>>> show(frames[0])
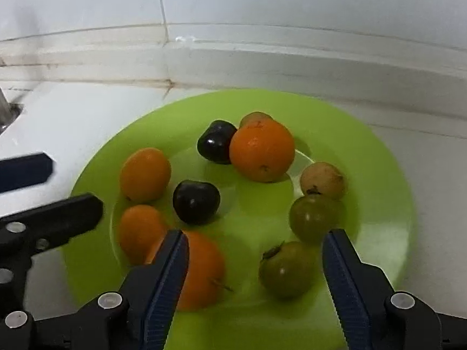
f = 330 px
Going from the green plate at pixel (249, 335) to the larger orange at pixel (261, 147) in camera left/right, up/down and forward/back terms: 0.3 inches to the right, 3.5 inches up and 2.5 inches forward.
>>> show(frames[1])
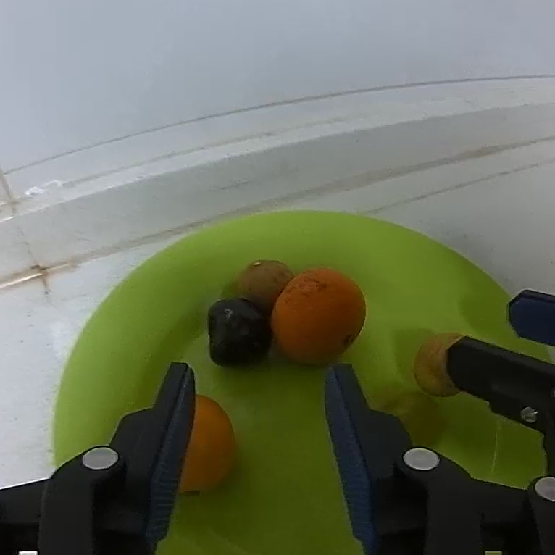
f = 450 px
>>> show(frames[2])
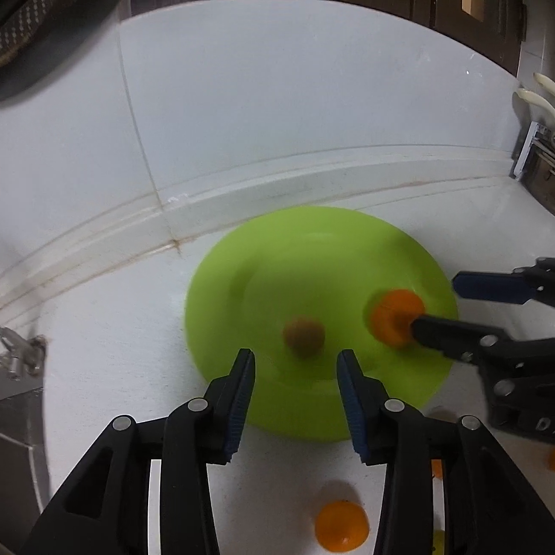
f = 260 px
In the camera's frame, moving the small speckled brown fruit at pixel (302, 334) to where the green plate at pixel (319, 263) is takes 0.6 inches to the right, 2.1 inches up and 2.3 inches forward.
